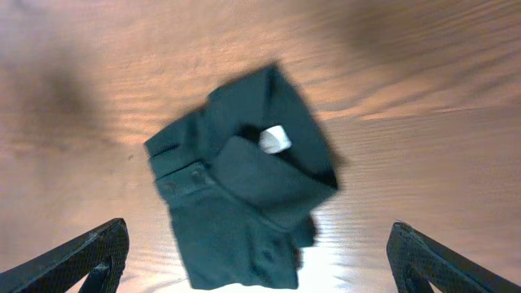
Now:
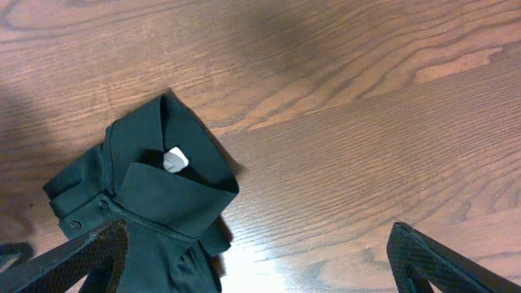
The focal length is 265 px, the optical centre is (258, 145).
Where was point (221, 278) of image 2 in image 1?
[298, 272]
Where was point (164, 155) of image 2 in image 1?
[262, 133]
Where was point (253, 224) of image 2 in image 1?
[343, 224]
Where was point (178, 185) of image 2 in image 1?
[274, 168]
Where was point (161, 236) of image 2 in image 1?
[250, 217]
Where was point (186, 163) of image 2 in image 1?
[284, 145]
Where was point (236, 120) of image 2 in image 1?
[346, 106]
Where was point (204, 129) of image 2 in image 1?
[309, 111]
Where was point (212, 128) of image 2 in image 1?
[318, 110]
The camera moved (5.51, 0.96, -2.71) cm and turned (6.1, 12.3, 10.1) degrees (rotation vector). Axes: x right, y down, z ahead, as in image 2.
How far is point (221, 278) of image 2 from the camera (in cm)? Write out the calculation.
Match in image 1: (298, 272)
Lens distortion: small
Corrected for the turn = (298, 272) rotated by (-6.1, -12.3, -10.1) degrees = (267, 301)
Parallax in x = 267 - 221 = 46 px
Pixels from centre = 267 - 258 = 9 px
Depth = (focal length * move right - pixels from centre * move ahead) / parallax = (265 * 5.51 - 9 * (-2.71)) / 46 = (1460.15 - (-24.39)) / 46 = 1484.54 / 46 = 32.3 cm
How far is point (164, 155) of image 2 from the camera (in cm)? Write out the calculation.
Match in image 1: (262, 133)
Lens distortion: small
Corrected for the turn = (262, 133) rotated by (-6.1, -12.3, -10.1) degrees = (205, 166)
Parallax in x = 205 - 164 = 41 px
Pixels from centre = 205 - 258 = -53 px
Depth = (focal length * move right - pixels from centre * move ahead) / parallax = (265 * 5.51 - (-53) * (-2.71)) / 41 = (1460.15 - 143.63) / 41 = 1316.52 / 41 = 32.1 cm
